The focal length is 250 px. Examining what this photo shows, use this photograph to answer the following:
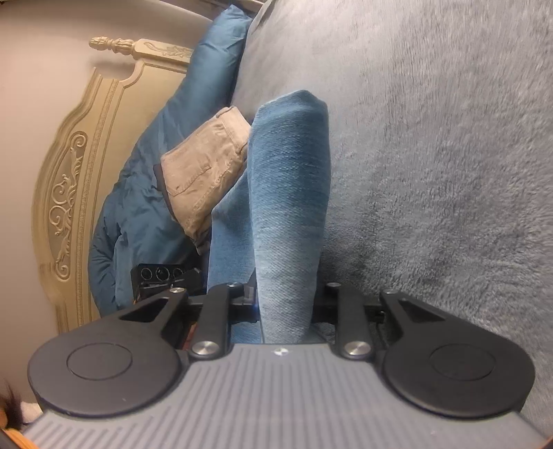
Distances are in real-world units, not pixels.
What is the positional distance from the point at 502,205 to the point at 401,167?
9.0cm

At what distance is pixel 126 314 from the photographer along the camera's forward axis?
6.8 cm

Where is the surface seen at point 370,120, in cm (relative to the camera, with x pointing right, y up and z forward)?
(8.5, 9.0, 22.1)

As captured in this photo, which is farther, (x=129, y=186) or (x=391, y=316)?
(x=129, y=186)

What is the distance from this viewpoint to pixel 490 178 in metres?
0.120

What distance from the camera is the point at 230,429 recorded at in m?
0.035

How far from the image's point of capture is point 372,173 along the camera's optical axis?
0.215 metres

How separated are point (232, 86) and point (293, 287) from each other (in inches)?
32.02

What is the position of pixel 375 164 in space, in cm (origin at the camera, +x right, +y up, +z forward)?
(8.3, 4.5, 21.3)

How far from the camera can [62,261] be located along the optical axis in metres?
0.915

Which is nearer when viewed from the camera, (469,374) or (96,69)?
(469,374)

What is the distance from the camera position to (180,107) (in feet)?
2.490

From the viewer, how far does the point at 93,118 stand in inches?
37.92

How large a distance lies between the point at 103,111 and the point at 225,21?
29.11 inches

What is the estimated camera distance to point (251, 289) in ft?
0.331

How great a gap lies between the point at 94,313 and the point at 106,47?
1.424 metres

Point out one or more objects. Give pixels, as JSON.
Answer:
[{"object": "blue jeans", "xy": [290, 193]}]
